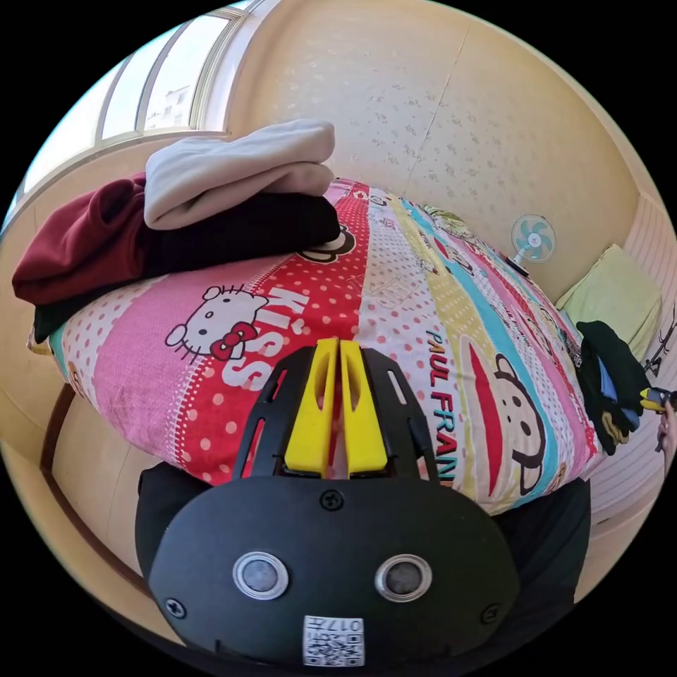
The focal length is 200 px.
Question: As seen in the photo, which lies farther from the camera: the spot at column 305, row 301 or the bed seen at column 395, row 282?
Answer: Looks like the bed seen at column 395, row 282.

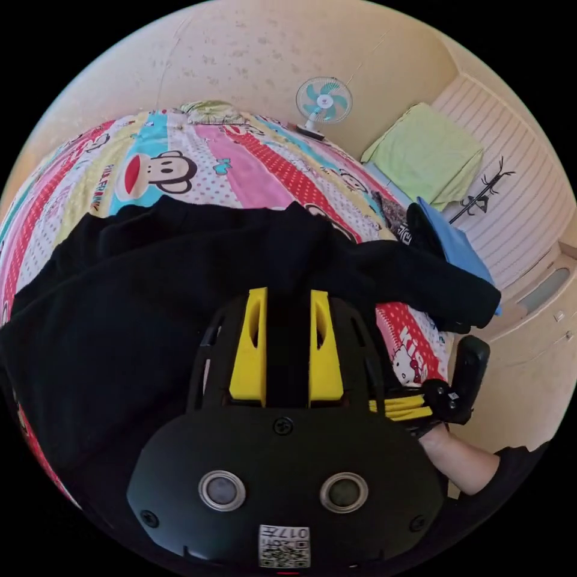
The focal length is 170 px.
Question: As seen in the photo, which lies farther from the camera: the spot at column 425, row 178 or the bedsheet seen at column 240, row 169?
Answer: Looks like the spot at column 425, row 178.

